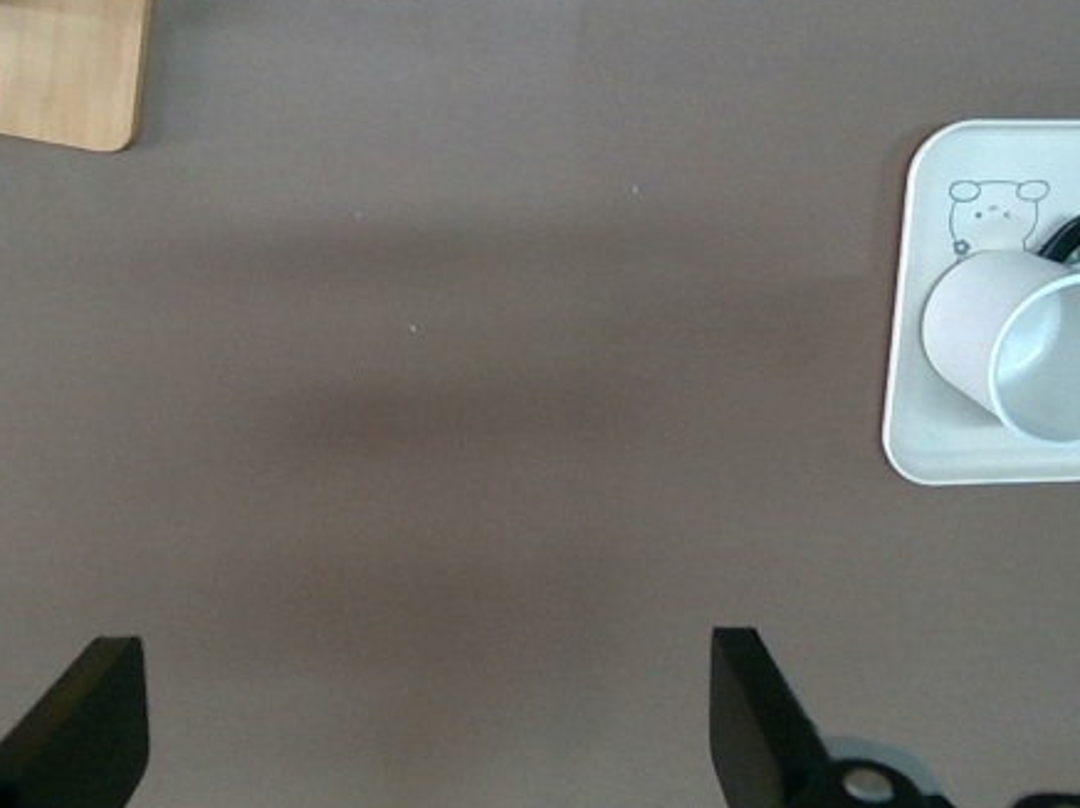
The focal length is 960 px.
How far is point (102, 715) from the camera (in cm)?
13.4
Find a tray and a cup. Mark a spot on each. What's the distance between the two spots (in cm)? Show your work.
Tray: pixel (994, 184), depth: about 54.5 cm
Cup: pixel (1056, 344), depth: about 56.8 cm
Difference across the image: about 10.5 cm
Depth difference = 56.8 - 54.5 = 2.3 cm
Straight-line distance = sqrt(difference across the image^2 + depth difference^2) = sqrt(10.5^2 + 2.3^2) = 10.7 cm
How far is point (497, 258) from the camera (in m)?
0.538
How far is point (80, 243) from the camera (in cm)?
52.2
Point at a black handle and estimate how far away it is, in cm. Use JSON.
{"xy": [1061, 245], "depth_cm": 54.0}
